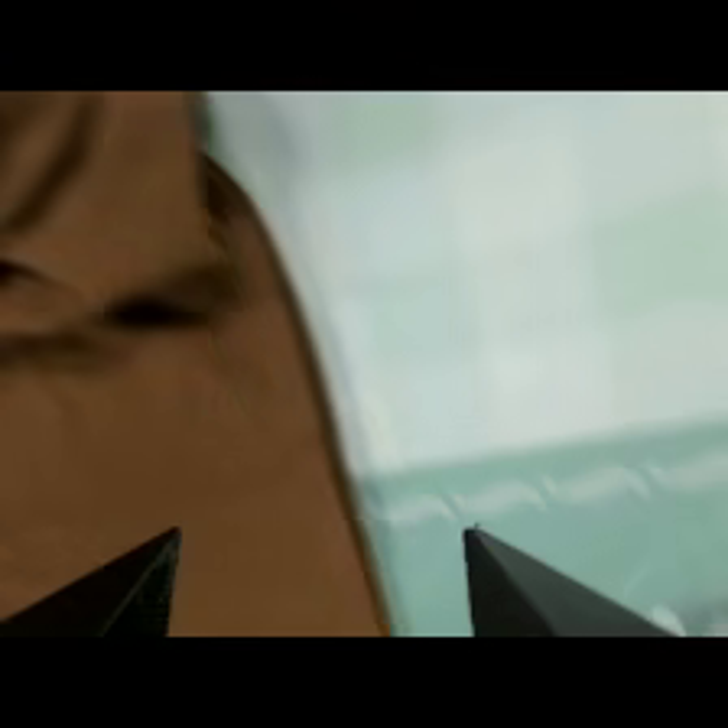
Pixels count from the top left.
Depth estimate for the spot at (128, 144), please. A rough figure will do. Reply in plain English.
Approximately 30 cm.
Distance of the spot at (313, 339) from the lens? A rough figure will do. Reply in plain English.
About 31 cm from the camera.
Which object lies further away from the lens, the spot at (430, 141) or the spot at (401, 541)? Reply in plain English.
the spot at (401, 541)
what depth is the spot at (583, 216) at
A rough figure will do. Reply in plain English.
About 26 cm.
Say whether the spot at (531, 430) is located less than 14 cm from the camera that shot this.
nope
